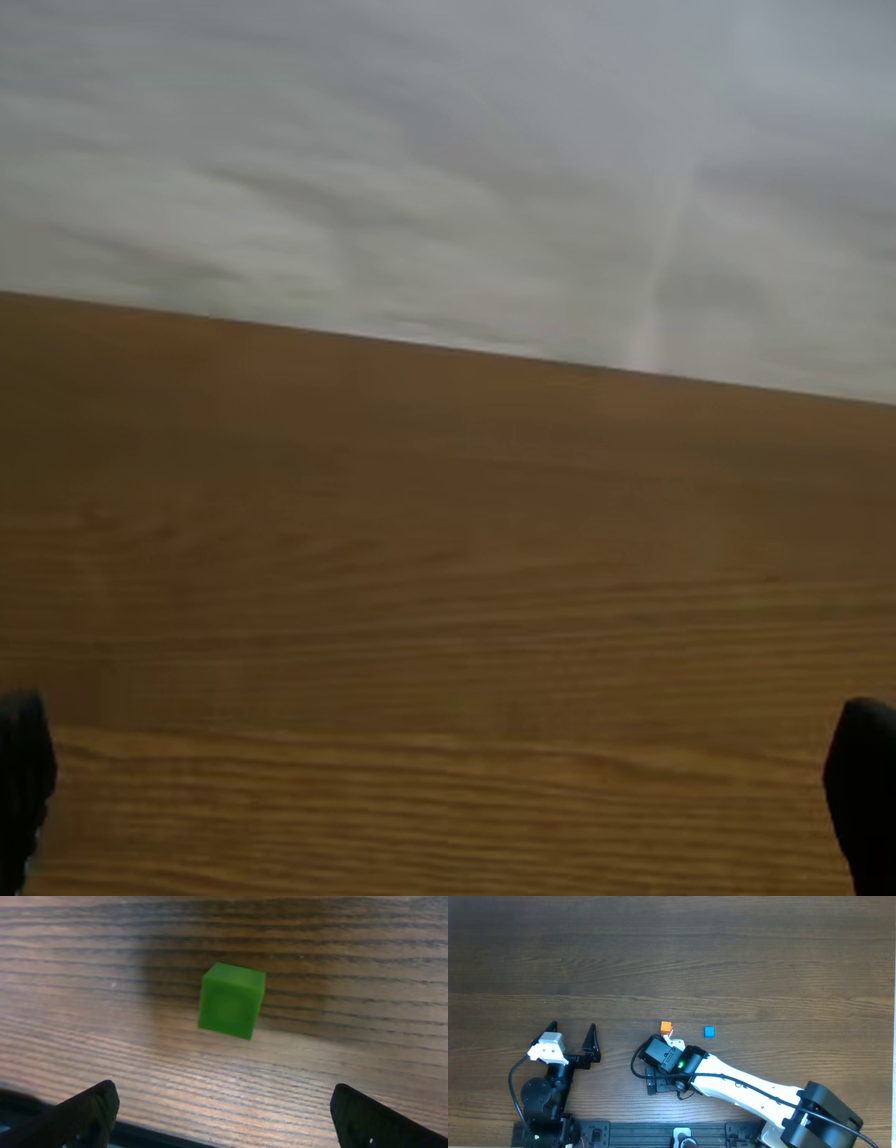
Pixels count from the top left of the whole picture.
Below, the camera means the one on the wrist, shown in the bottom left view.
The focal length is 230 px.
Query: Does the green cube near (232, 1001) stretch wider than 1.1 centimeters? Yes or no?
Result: yes
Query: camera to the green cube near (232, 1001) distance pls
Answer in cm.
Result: around 9.8 centimeters
